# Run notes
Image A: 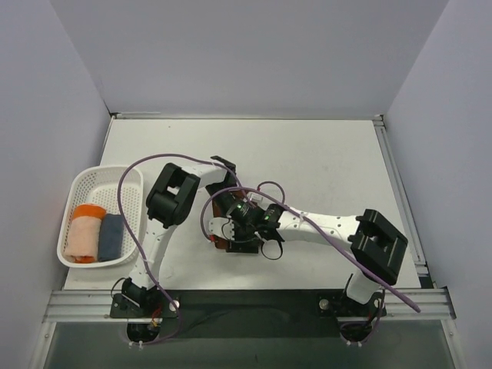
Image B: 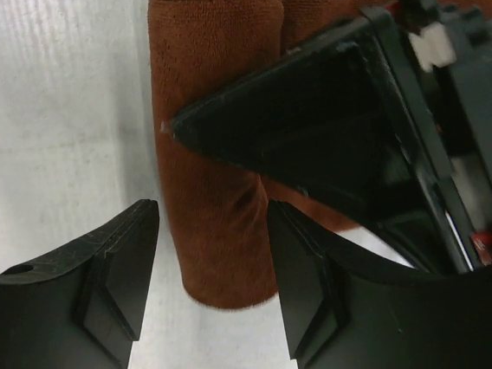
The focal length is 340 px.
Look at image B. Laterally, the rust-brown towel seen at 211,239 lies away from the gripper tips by 0.2 cm right.
